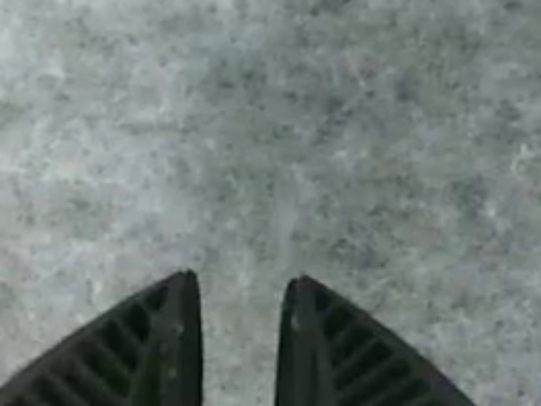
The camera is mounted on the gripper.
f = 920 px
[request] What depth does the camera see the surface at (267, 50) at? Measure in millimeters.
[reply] 133 millimetres or so.
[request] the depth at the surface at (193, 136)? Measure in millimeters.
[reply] About 135 millimetres.
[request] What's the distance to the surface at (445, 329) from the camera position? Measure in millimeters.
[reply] Estimated at 142 millimetres.
